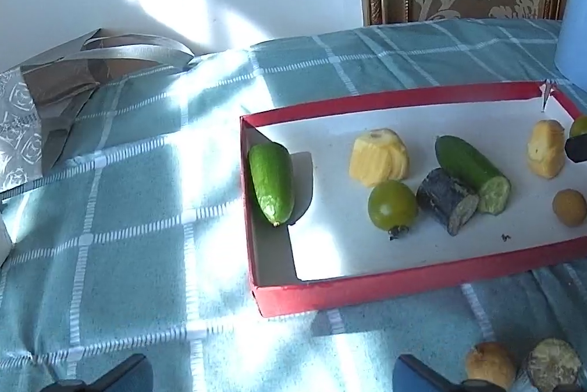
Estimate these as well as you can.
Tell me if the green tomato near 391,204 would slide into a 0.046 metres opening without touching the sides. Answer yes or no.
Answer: yes
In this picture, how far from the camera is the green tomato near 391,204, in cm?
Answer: 28.0 centimetres
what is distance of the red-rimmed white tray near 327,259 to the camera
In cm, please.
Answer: 29.4 centimetres
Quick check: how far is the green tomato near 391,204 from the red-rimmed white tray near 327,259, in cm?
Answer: 5.8 centimetres
